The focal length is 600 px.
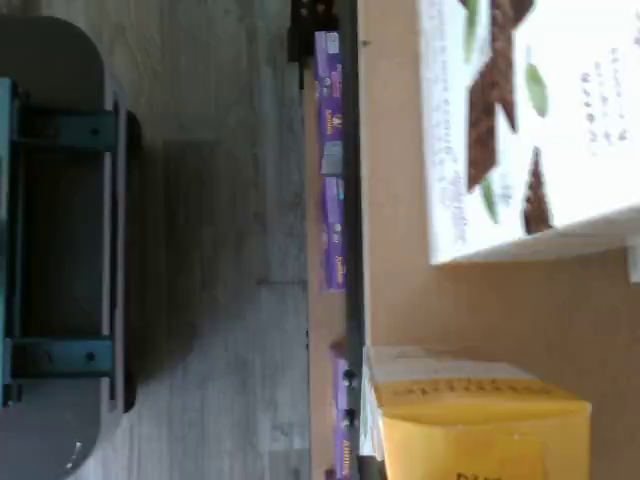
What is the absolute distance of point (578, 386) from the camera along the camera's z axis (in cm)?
27.5

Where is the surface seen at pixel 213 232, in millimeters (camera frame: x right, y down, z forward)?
(-189, -30, 991)

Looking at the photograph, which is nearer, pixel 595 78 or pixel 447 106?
pixel 595 78

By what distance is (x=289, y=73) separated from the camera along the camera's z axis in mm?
1031

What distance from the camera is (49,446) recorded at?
2.058ft

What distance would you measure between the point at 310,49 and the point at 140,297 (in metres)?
0.476

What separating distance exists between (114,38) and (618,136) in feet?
3.423

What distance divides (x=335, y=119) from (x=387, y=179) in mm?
480

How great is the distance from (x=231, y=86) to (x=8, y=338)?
58.8 centimetres

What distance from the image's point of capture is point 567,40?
13.3 centimetres

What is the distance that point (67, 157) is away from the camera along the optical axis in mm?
662

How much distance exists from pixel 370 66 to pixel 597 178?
17.8 cm

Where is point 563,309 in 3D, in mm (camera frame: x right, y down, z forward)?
(108, 27, 278)

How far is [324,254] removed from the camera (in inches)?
29.89

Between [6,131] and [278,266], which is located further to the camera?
[278,266]

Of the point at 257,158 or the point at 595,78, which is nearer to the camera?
the point at 595,78

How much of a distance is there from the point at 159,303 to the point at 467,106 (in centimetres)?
84.1

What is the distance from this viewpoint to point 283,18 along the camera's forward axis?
104.1cm

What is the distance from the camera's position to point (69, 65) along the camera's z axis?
66.7 centimetres

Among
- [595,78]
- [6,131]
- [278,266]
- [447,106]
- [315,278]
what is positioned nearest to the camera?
[595,78]

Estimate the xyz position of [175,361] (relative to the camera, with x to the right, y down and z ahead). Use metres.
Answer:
(-0.244, 0.176, 0.964)

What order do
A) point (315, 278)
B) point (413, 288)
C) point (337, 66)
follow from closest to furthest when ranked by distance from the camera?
point (413, 288) → point (337, 66) → point (315, 278)

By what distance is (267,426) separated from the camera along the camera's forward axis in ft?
3.160
